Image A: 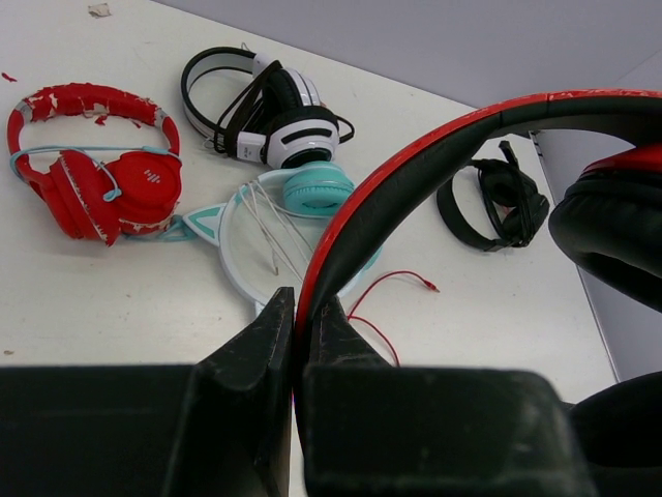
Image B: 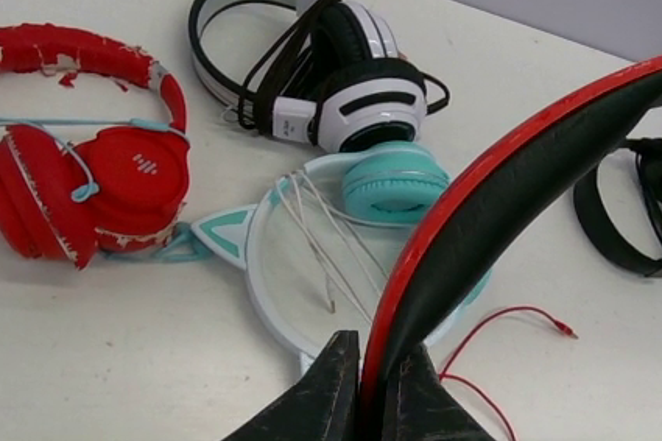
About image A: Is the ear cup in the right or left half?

left

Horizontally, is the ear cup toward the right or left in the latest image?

left

